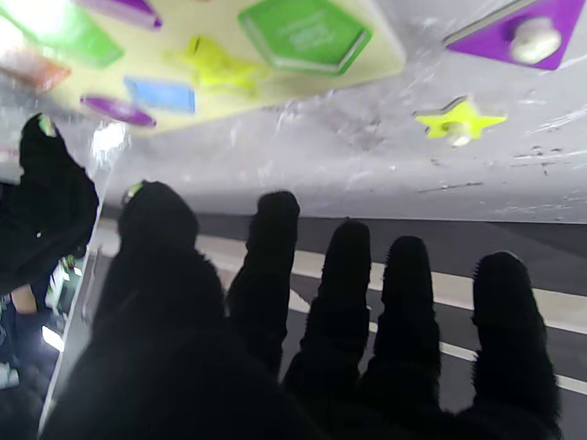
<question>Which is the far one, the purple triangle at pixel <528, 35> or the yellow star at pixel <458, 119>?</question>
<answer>I'd go with the yellow star.</answer>
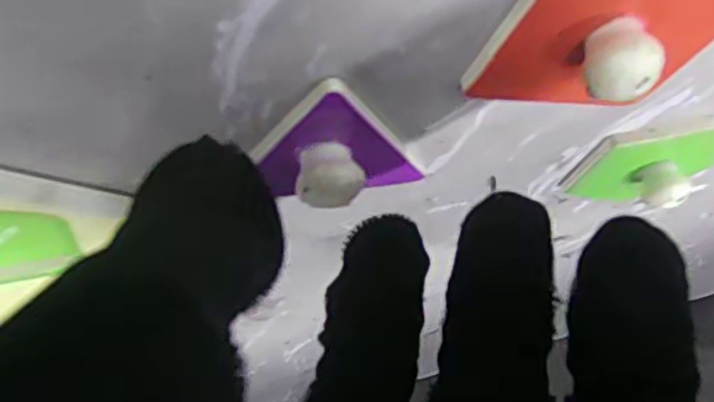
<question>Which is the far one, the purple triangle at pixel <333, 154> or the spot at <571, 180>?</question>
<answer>I'd go with the spot at <571, 180>.</answer>
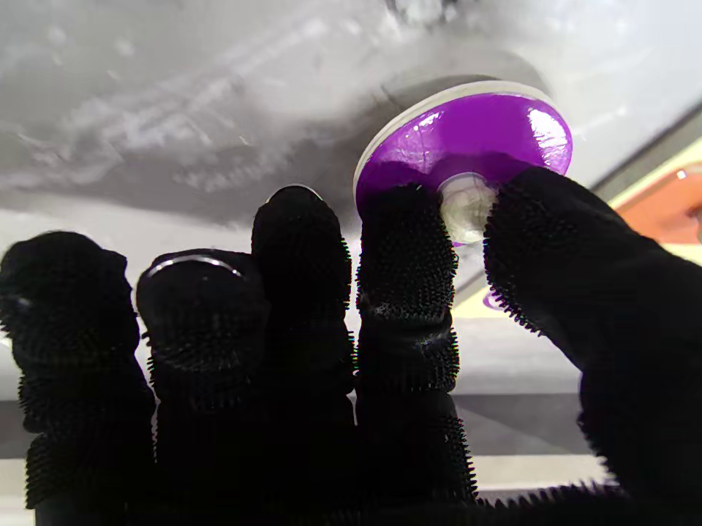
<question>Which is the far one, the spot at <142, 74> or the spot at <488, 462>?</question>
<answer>I'd go with the spot at <488, 462>.</answer>
